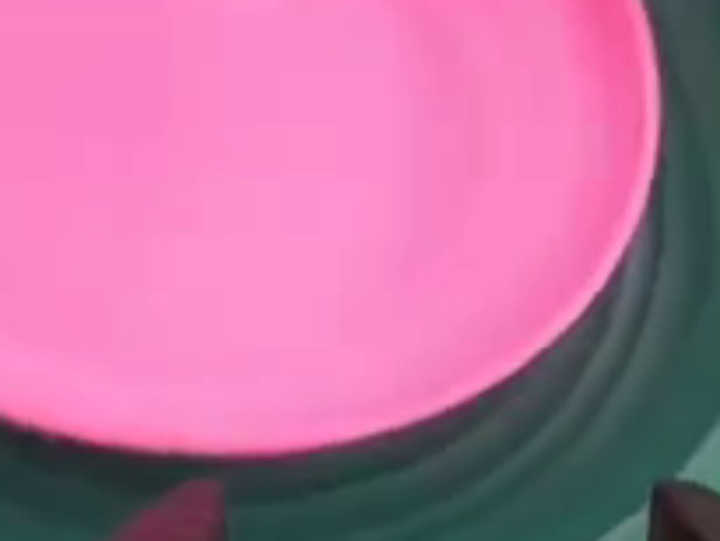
Locate a dark green plate with one point.
(619, 363)
Camera-to-spot at pixel (521, 124) range (cm)?
From where the picture was taken, the spot at pixel (521, 124) is about 26.0 cm away.
Measure the spot at pixel (138, 29) to the spot at pixel (93, 349), straight line. Answer in cm.
The vector from the spot at pixel (138, 29) to the spot at pixel (93, 349) has a length of 8.1 cm.
